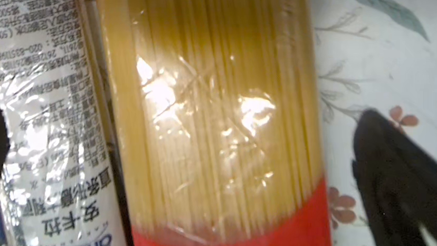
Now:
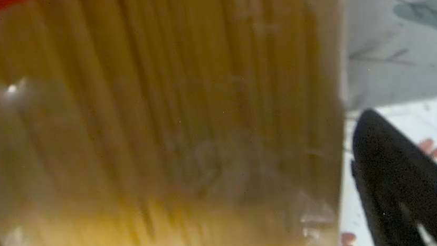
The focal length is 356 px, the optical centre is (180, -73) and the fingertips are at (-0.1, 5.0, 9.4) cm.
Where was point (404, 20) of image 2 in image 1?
[362, 4]
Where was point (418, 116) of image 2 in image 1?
[386, 84]
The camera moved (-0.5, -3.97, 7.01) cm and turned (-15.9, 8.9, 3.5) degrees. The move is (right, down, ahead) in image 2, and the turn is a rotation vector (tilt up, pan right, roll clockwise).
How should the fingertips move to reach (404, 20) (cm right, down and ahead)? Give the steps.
In image 1: (362, 4)
Lens distortion: small
Corrected for the turn = (362, 4) rotated by (15.9, -8.9, -3.5) degrees = (295, -106)
Disparity in y = -106 - 20 = -126 px
Pixels from centre = -106 - (-73) = -33 px
Depth = (focal length · move down - pixels from centre · move ahead) / disparity = (356 · (-3.97) - (-33) · 7.01) / (-126) = (-1413.32 - (-231.33)) / (-126) = -1181.99 / (-126) = 9.4 cm
Right of the camera ≈ 6.0 cm
Down from the camera ≈ 2.3 cm
From the fingertips = (right, down, depth) - fingertips = (6.0, 2.3, 9.4) - (-0.1, 5.0, 9.4) = (6.1, -2.7, 0.0) cm
Between the fingers? no
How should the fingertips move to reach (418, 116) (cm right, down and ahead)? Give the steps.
In image 1: (386, 84)
Lens distortion: small
Corrected for the turn = (386, 84) rotated by (15.9, -8.9, -3.5) degrees = (311, -40)
Disparity in y = -40 - 116 = -156 px
Pixels from centre = -40 - (-73) = 33 px
Depth = (focal length · move down - pixels from centre · move ahead) / disparity = (356 · (-3.97) - 33 · 7.01) / (-156) = (-1413.32 - 231.33) / (-156) = -1644.65 / (-156) = 10.5 cm
Right of the camera ≈ 7.1 cm
Down from the camera ≈ 5.2 cm
From the fingertips = (right, down, depth) - fingertips = (7.1, 5.2, 10.5) - (-0.1, 5.0, 9.4) = (7.2, 0.2, 1.1) cm
Between the fingers? no
